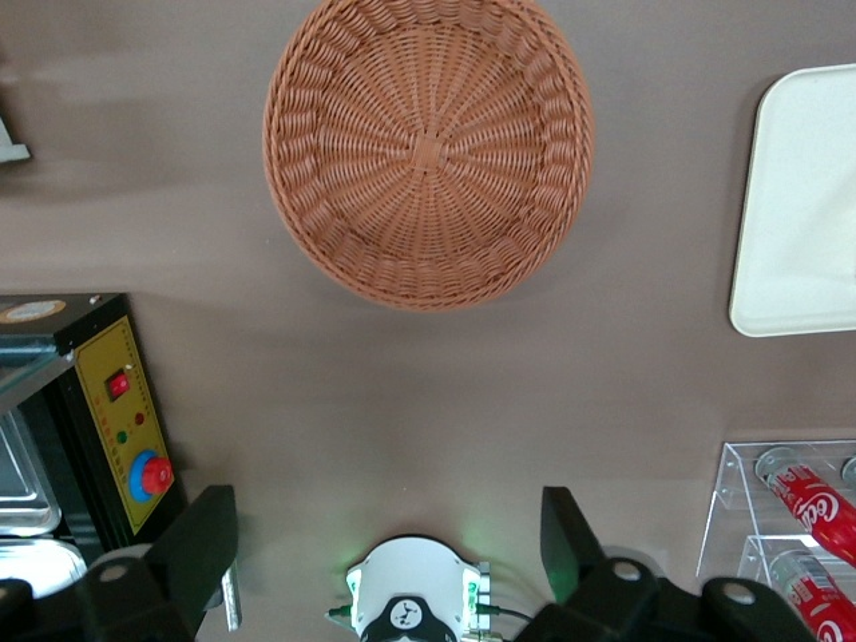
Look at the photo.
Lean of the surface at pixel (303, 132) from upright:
36 degrees
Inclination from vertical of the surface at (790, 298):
89 degrees
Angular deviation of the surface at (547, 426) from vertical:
90 degrees
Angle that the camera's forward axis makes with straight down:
23 degrees
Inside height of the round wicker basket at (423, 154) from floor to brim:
4.6 cm
